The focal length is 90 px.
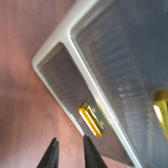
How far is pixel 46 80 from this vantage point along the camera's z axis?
0.134m

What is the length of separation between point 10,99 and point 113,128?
132 mm

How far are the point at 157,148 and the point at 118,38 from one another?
0.389 ft

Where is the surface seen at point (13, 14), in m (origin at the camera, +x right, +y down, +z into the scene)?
(-0.106, -0.098, 0.131)

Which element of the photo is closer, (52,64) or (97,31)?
(97,31)

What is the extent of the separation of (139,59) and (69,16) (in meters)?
0.065

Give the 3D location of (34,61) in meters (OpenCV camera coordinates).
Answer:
(-0.069, -0.029, 0.125)

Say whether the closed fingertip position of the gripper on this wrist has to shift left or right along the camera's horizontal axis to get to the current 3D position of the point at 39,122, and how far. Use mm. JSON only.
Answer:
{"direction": "left", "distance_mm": 52}

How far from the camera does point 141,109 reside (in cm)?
9.7

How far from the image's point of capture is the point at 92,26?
0.253 ft

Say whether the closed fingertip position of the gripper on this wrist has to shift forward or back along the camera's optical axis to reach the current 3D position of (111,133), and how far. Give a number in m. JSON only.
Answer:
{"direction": "forward", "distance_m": 0.036}

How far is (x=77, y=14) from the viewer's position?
0.077 m

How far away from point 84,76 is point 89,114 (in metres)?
0.047

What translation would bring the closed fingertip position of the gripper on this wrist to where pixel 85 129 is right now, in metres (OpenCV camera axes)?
(0.013, 0.018, 0.063)

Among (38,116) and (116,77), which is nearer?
(116,77)

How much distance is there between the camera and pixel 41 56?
114mm

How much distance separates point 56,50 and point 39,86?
65 mm

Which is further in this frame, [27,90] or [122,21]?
[27,90]

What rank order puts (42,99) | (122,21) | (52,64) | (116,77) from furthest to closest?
(42,99)
(52,64)
(116,77)
(122,21)

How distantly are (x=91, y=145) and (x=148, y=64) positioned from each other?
0.073 meters

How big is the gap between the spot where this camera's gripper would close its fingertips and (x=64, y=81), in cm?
6.3

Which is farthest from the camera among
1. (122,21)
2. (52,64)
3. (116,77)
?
(52,64)

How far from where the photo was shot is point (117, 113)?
11.1 cm

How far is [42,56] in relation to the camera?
11.3 cm

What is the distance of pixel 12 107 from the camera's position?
4.19 inches

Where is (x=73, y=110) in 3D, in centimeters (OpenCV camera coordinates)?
(-1.7, 3.9, 14.3)

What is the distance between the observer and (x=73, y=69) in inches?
4.03
